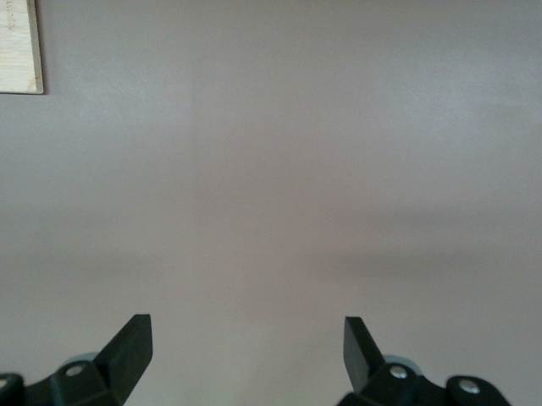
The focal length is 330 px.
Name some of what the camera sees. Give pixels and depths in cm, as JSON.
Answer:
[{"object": "table", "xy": [246, 331], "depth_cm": 60.5}]

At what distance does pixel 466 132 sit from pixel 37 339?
846 mm

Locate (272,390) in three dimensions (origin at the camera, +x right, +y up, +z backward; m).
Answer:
(-0.002, -0.361, -0.631)

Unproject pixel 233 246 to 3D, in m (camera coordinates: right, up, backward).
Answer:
(-0.069, -0.074, -0.572)

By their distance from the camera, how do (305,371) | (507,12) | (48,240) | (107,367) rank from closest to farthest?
(107,367) < (507,12) < (48,240) < (305,371)

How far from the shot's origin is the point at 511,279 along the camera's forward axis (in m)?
0.59

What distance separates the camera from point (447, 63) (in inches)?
20.25

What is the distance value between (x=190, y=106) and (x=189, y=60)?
6.9 centimetres

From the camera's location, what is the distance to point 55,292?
587mm

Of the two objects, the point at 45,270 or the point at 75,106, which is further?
the point at 45,270

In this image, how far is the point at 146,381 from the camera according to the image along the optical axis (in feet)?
2.05

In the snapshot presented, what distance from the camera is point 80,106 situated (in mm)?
524

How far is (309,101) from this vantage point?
525 mm

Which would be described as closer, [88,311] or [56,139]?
[56,139]

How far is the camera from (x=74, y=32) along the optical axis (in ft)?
1.65

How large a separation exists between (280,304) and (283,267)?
0.231 ft

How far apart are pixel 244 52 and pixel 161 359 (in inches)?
22.27

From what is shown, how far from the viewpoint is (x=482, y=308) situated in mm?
598
